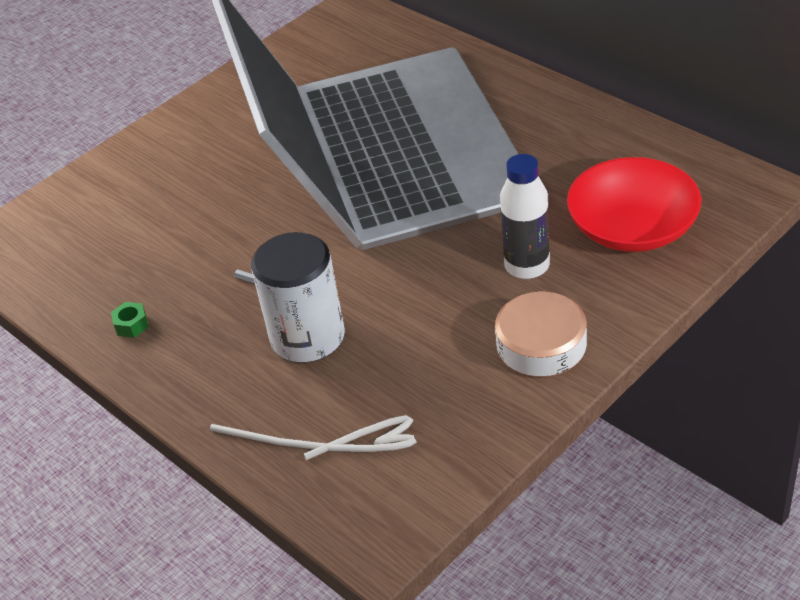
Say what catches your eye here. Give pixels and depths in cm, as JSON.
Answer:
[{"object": "can", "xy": [298, 296], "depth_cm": 119.0}]

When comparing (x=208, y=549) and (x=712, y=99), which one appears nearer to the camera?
(x=712, y=99)

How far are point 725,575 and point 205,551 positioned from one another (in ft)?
2.418

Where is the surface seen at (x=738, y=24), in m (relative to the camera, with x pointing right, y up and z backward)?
(0.353, 0.288, -1.358)

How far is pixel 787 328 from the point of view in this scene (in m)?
1.577

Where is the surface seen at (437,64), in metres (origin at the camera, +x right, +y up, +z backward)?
(0.045, 0.283, -1.566)

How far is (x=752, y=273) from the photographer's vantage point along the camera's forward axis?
1564 mm

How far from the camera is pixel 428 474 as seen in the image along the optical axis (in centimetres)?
114.7

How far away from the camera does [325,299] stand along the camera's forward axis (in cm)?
121.1

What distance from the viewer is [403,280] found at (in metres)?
1.324

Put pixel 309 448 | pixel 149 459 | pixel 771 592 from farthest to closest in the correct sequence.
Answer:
pixel 149 459 → pixel 771 592 → pixel 309 448

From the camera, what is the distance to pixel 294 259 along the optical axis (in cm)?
120.0

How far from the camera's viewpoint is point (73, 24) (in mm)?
2959

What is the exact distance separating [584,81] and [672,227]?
318mm

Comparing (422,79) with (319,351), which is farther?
(422,79)

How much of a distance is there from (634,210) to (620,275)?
0.310 feet

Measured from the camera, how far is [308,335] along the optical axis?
1227mm
